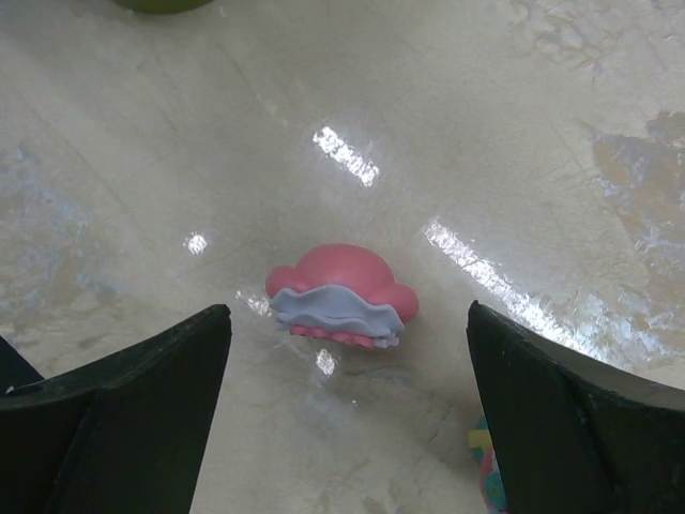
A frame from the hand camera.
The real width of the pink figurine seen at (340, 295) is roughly 3.6 cm.
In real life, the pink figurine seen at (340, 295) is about 5.9 cm long.
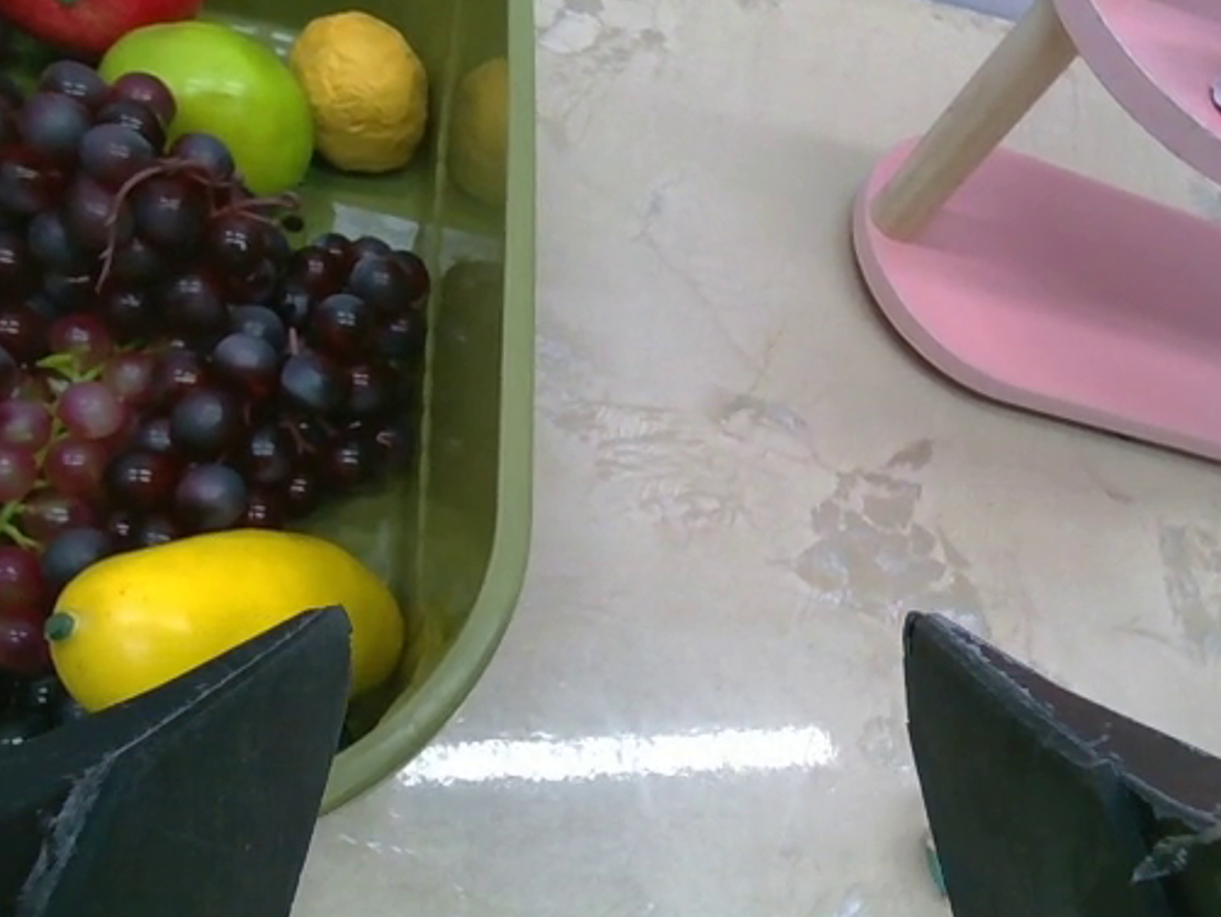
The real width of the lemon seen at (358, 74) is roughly 4.9 cm.
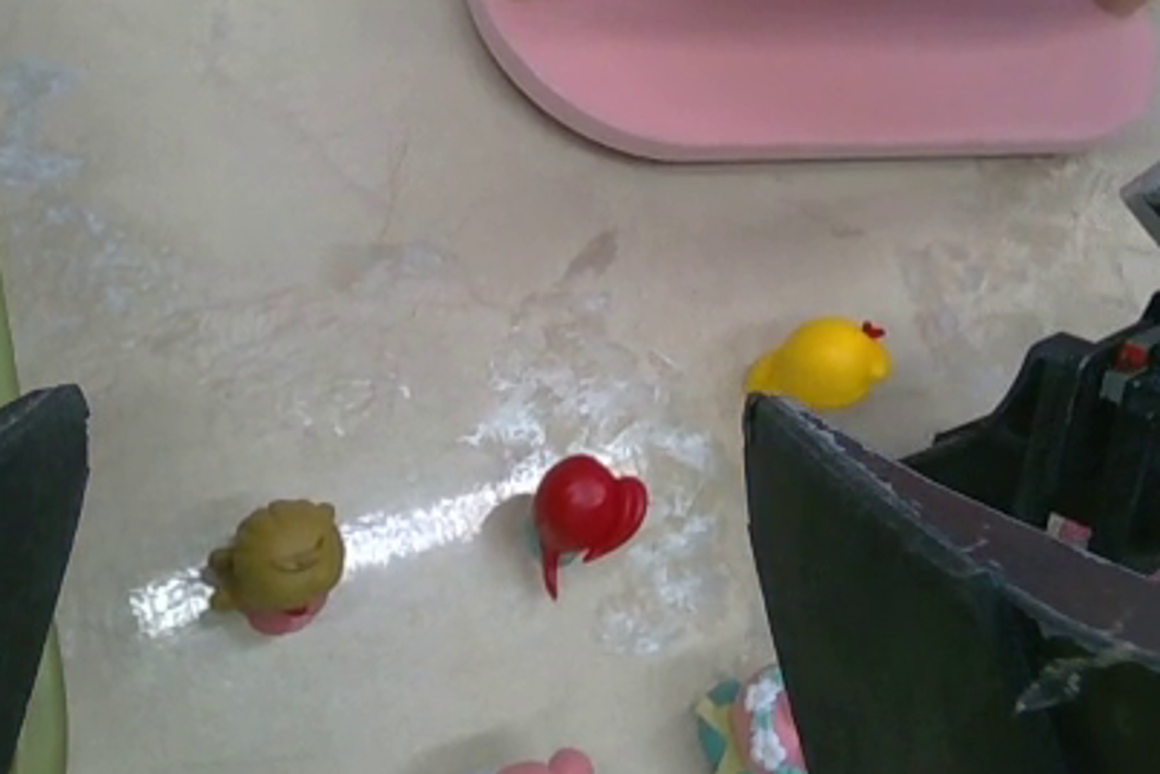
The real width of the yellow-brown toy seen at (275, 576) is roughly 4.3 cm.
